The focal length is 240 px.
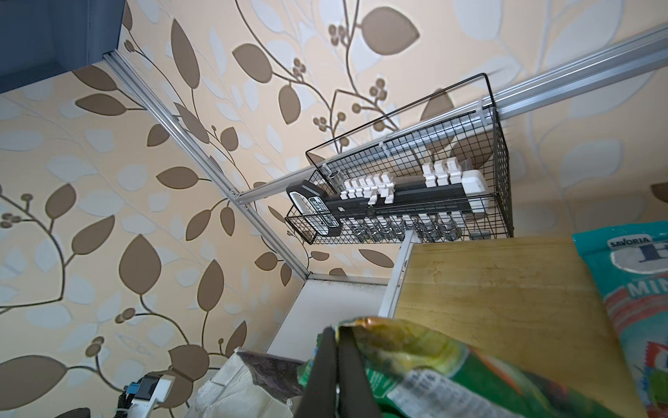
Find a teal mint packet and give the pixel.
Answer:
(641, 290)

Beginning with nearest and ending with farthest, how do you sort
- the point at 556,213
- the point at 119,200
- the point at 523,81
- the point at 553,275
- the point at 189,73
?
1. the point at 553,275
2. the point at 523,81
3. the point at 556,213
4. the point at 189,73
5. the point at 119,200

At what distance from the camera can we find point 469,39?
31.3 centimetres

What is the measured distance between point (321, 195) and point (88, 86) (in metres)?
0.76

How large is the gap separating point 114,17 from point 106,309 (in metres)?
0.70

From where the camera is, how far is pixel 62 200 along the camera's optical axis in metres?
0.61

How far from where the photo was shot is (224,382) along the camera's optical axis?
17.76 inches

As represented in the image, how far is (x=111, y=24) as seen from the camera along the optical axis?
61.9 cm

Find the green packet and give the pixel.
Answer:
(451, 380)

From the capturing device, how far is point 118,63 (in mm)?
700

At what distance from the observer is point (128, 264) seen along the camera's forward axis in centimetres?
68.6

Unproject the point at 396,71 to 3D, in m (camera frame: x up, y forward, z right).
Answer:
(0.208, 0.380, 0.102)

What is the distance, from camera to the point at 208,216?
851 millimetres

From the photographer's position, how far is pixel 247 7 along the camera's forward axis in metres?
0.43

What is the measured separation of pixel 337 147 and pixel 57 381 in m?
0.82

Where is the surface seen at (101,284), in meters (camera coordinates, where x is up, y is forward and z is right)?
(-0.182, 0.645, -0.604)

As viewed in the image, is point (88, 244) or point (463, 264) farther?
point (88, 244)

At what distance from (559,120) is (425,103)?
0.18m

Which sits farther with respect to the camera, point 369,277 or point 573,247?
point 369,277
